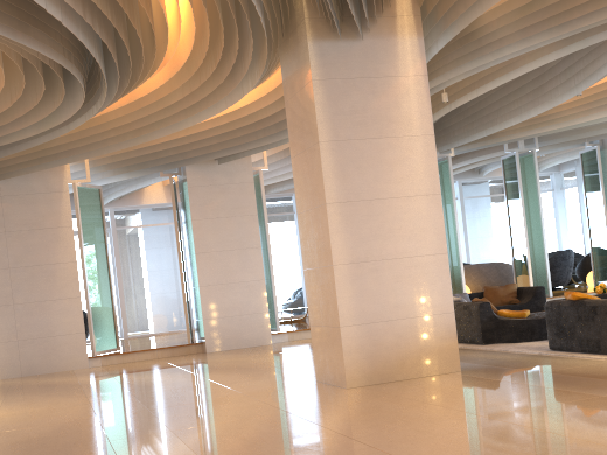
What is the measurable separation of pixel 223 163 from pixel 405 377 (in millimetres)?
10205

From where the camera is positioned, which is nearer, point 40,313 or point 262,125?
point 262,125

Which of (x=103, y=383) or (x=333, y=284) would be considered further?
(x=103, y=383)

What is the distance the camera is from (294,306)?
27997 mm

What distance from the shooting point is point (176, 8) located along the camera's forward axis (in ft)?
39.2

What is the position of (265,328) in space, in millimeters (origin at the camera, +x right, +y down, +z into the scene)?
(-711, 1933, 19972)

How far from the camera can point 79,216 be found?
19682 millimetres

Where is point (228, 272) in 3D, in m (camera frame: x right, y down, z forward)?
(-1.40, 0.86, 19.89)

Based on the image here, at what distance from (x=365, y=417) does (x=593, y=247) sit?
1608 cm

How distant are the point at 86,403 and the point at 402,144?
486 centimetres

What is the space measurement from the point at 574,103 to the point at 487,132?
179cm

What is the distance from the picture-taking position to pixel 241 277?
1994 cm

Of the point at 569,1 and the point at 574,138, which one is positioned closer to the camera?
the point at 569,1

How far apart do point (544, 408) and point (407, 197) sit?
12.4 feet

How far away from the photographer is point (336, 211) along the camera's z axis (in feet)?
34.4

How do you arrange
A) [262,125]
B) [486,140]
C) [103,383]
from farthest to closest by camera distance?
[486,140]
[262,125]
[103,383]

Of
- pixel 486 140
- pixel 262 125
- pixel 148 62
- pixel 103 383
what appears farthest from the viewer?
pixel 486 140

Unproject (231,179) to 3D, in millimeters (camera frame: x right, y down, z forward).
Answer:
(-1334, -910, 20044)

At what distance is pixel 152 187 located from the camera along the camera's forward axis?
26862 mm

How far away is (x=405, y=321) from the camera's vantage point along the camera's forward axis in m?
10.6

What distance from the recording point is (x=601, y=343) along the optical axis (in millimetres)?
10373

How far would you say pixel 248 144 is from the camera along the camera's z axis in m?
18.3

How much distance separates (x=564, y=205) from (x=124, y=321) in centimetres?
1288
